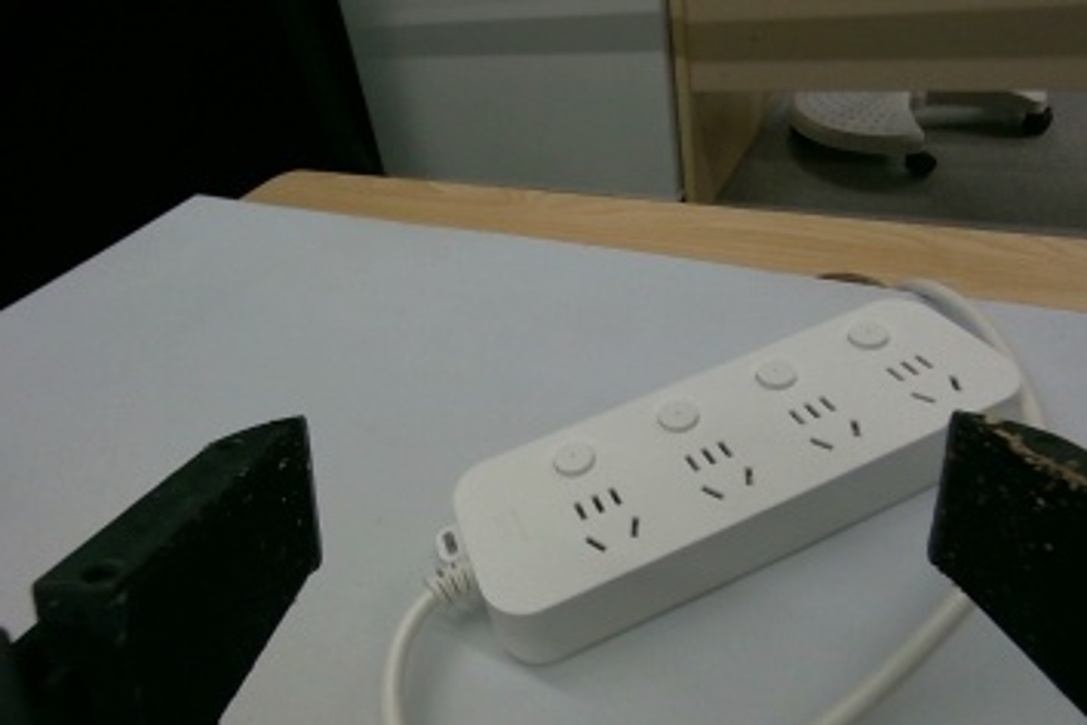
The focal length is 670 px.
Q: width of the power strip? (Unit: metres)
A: 0.067
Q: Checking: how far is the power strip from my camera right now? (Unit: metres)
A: 0.212
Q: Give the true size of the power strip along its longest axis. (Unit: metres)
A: 0.192
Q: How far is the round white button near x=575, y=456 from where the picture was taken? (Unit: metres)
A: 0.229
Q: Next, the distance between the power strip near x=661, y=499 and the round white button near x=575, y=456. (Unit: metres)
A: 0.034
